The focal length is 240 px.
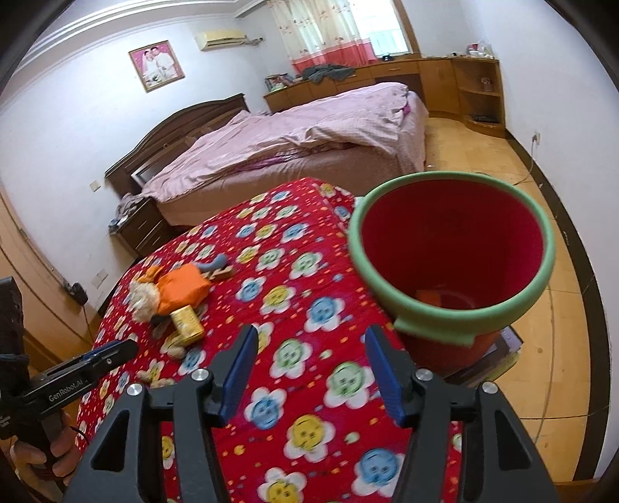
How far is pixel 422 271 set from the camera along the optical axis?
1.288ft

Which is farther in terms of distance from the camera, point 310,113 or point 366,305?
point 310,113

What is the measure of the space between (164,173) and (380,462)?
7.714ft

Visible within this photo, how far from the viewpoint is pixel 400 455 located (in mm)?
113

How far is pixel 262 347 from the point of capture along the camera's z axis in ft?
0.713

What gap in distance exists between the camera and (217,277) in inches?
12.51

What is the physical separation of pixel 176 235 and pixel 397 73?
9.981ft

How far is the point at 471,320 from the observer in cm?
15.6

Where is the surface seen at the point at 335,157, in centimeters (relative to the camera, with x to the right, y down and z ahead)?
(9.5, -42.1, 82.4)

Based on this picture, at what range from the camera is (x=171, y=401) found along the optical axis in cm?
6.3

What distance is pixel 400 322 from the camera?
0.200m

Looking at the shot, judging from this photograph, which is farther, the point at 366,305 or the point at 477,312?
the point at 366,305

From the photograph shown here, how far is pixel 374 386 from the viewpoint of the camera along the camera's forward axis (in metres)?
0.157

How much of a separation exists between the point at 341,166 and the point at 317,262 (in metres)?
0.677

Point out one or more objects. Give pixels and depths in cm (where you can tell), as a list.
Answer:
- orange scrap [429, 298]: 39.4 cm
- can [187, 323]: 24.4 cm
- cable [530, 170]

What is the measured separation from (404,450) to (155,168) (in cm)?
252.7

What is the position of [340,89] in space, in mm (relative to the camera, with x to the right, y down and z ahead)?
(397, -2358, 2462)

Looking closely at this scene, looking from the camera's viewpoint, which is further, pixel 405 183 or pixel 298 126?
pixel 298 126
